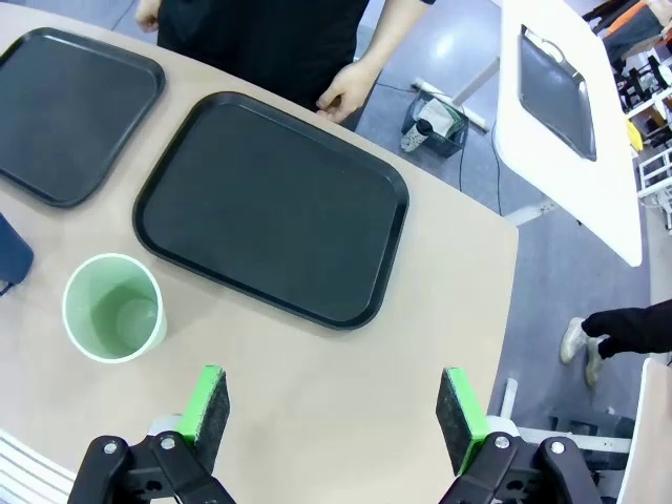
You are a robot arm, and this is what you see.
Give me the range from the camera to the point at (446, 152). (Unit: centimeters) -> Around 178 cm
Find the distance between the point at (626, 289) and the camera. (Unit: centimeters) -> Around 214 cm
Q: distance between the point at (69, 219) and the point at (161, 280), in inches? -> Around 6 in
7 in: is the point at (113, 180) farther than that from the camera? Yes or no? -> Yes
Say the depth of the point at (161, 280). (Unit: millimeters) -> Around 428 mm
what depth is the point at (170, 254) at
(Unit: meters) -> Around 0.44 m
